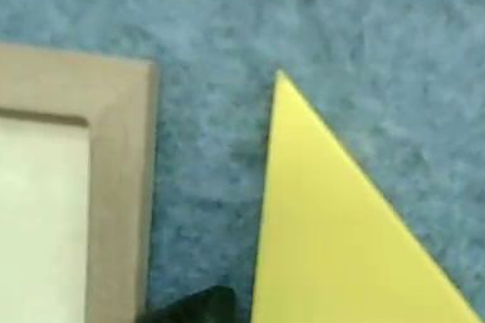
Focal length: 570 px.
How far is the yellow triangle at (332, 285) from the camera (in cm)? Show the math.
Actual size: about 3.8 cm
Edge pixels: (255, 278), (462, 298)
Size in pixels = sqrt((462 - 255)^2 + (298 - 278)^2) = 208 px
Depth = focal length * actual size / size in pixels = 570 * 3.8 / 208 = 10.4 cm
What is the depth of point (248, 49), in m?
0.100
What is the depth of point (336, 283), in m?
0.104
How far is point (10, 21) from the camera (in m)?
0.099
